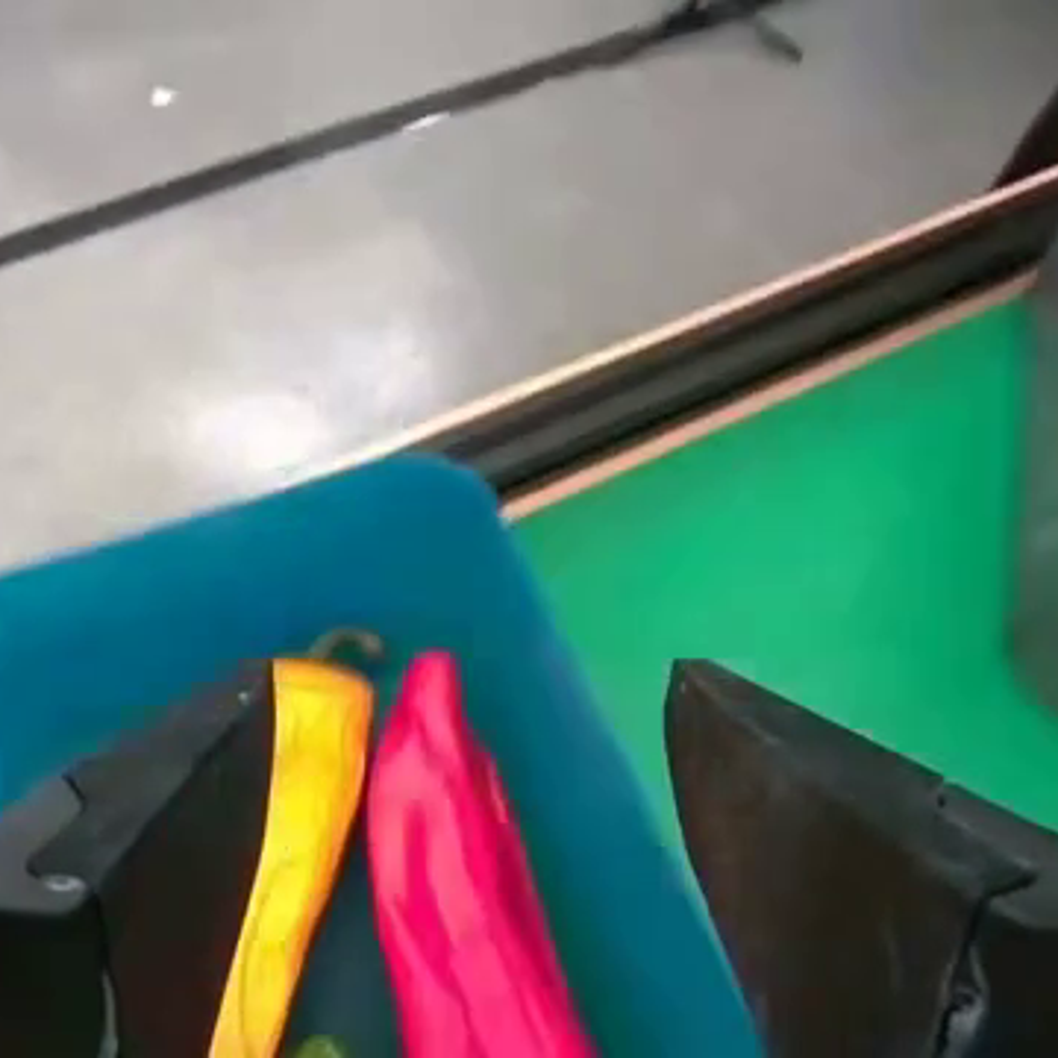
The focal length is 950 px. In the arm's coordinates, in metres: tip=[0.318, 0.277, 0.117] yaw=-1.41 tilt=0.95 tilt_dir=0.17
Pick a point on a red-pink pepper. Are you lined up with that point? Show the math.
Red-pink pepper: at (451, 853)
Spot straight below the gripper: (444, 895)
Error right in the image ≈ 0.002 m
Error up in the image ≈ 0.008 m
Image right, in the arm's axes = (cos(yaw), sin(yaw)) = (cos(-1.41), sin(-1.41)) = (0.160, -0.987)
Image up, in the arm's axes = (-sin(yaw), cos(yaw)) = (0.987, 0.160)
Move = error right × image right + error up × image up = 0.002 × (0.160, -0.987) + 0.008 × (0.987, 0.160) = (0.008, -0.001) m
Goal = tip + move = (0.318, 0.277) + (0.008, -0.001) = (0.326, 0.276) m
Length of the move = √(0.008² + (-0.001)²) = 0.008 m
Lined up (within 0.02 m)? 0.008 < 0.02, so yes
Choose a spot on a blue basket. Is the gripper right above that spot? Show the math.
Blue basket: at (27, 662)
Spot straight below the gripper: (444, 895)
Error right in the image ≈ -0.093 m
Error up in the image ≈ 0.055 m
Image right, in the arm's axes = (cos(yaw), sin(yaw)) = (cos(-1.41), sin(-1.41)) = (0.160, -0.987)
Image up, in the arm's axes = (-sin(yaw), cos(yaw)) = (0.987, 0.160)
Move = error right × image right + error up × image up = -0.093 × (0.160, -0.987) + 0.055 × (0.987, 0.160) = (0.039, 0.101) m
Goal = tip + move = (0.318, 0.277) + (0.039, 0.101) = (0.357, 0.378) m
Length of the move = √(0.039² + 0.101²) = 0.108 m
Lined up (within 0.02 m)? 0.108 ≥ 0.02, so no
